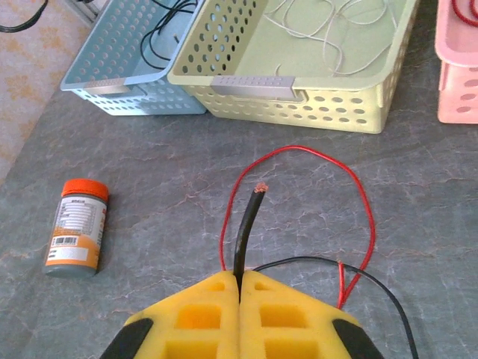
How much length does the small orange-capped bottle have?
113 mm.
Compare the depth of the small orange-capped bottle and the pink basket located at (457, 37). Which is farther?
The small orange-capped bottle.
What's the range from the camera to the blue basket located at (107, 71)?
449 mm.
